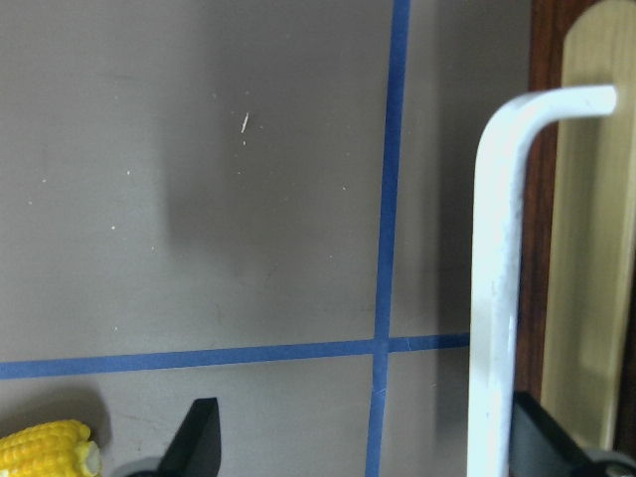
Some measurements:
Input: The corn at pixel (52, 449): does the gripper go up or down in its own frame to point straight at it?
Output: In the gripper's own frame, the vertical direction toward the corn at pixel (52, 449) is down.
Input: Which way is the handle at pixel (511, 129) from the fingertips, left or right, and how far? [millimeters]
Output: For the handle at pixel (511, 129): 45 millimeters to the right.
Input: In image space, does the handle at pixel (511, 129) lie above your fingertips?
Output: Yes.
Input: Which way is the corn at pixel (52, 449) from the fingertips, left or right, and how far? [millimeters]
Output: For the corn at pixel (52, 449): 145 millimeters to the left.
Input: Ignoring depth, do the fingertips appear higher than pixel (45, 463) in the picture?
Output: Yes.
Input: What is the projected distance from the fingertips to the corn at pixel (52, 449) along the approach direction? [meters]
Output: About 0.059 meters along the axis.
